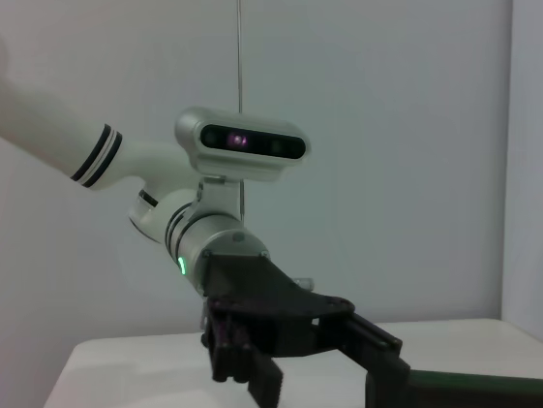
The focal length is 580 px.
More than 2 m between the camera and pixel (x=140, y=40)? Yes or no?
no
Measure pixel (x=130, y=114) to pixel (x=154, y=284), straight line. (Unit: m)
0.225
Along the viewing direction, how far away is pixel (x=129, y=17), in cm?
72.2
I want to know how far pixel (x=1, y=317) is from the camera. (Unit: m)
0.756
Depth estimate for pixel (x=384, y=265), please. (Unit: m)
0.836
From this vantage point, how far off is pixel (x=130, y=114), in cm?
74.1
